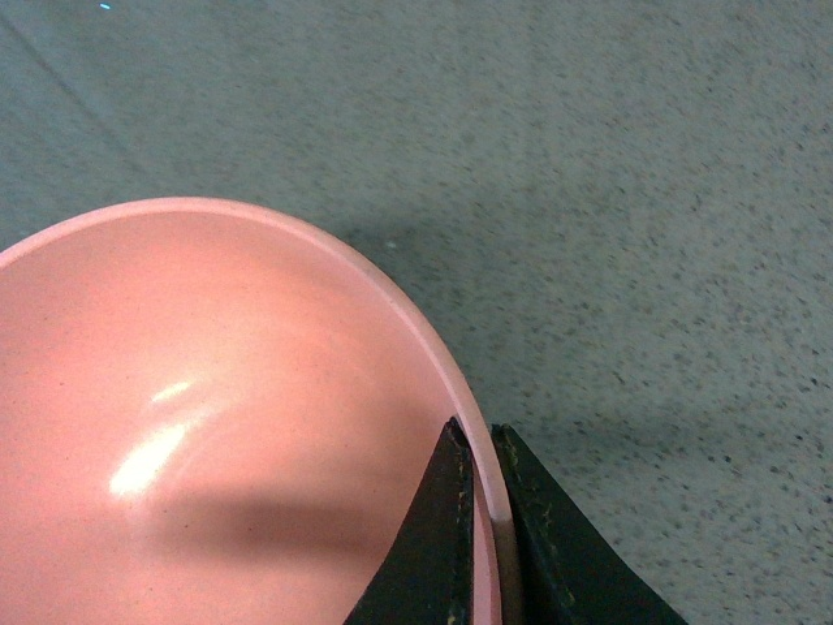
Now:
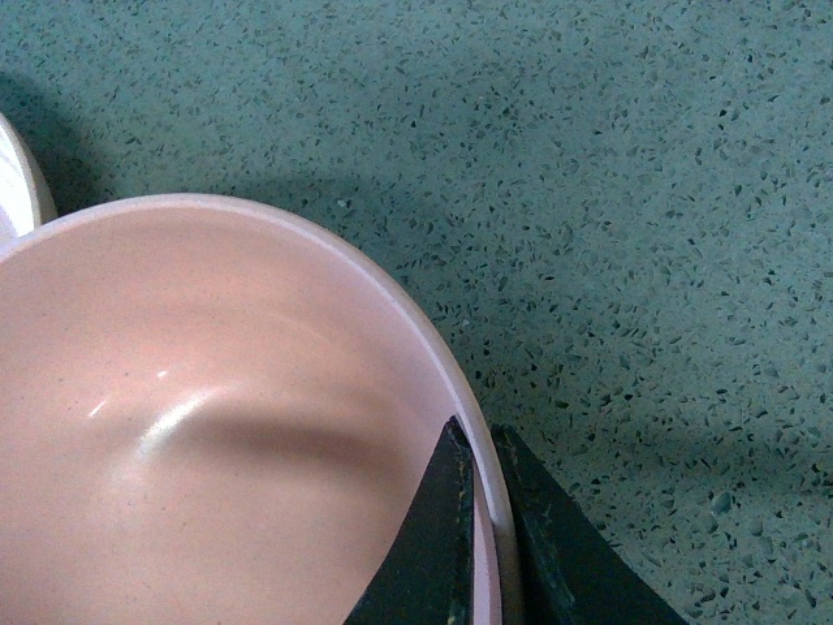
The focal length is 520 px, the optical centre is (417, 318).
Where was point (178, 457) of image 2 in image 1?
out of view
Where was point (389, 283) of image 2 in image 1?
moved
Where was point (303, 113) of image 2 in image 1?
hidden
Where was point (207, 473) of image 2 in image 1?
out of view
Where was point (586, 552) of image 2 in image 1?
on the gripper
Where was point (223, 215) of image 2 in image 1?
moved
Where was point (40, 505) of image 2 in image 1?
out of view
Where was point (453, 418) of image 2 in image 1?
on the gripper
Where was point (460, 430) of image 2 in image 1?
on the gripper
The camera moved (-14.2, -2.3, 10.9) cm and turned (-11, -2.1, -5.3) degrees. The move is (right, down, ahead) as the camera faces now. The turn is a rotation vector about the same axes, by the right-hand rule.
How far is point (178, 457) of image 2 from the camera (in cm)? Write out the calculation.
Match in image 1: out of view, so can't triangulate
Estimated depth: about 13.7 cm
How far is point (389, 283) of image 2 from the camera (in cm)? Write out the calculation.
Match in image 1: it moved, so can't triangulate
Estimated depth: about 8.7 cm
